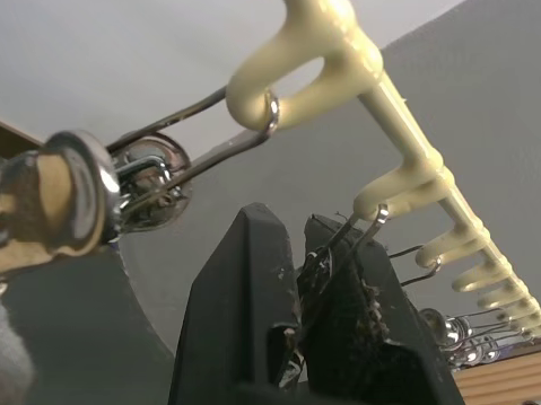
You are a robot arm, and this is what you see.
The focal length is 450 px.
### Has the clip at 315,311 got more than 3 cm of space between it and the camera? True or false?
true

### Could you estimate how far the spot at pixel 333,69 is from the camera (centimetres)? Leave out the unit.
7

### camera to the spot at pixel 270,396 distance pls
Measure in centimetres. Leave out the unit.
5

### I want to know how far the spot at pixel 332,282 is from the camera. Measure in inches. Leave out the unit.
3

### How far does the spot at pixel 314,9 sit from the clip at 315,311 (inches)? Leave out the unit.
2

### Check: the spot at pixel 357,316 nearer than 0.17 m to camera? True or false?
true

